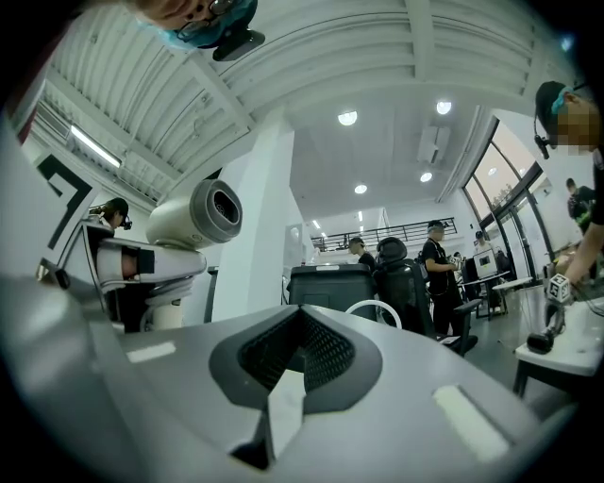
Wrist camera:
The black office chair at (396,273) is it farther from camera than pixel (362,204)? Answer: No.
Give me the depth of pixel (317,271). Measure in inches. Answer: 32.8 in.
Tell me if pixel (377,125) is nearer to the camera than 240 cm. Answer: No.
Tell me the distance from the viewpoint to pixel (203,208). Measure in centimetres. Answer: 11.7 cm.
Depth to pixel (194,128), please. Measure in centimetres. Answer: 133.3 cm.
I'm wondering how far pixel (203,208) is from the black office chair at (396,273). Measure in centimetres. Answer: 94.9 cm.
